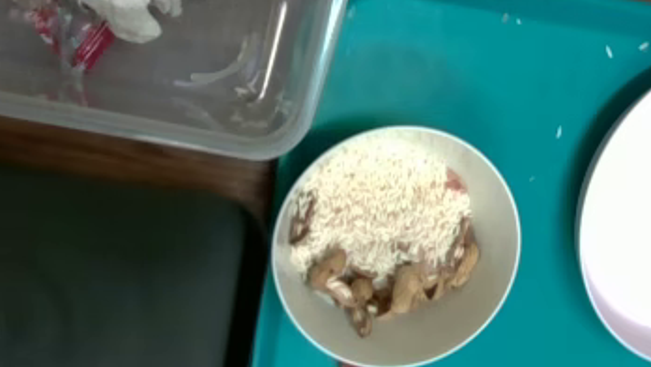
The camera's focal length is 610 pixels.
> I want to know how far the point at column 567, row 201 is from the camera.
The depth is 13.5 in.
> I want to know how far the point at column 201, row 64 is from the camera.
The depth is 11.8 in.
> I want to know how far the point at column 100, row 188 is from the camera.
The depth is 11.9 in.
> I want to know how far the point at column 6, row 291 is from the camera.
The depth is 12.1 in.
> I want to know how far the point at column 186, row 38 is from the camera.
The depth is 11.6 in.
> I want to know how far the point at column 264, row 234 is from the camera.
The depth is 12.5 in.
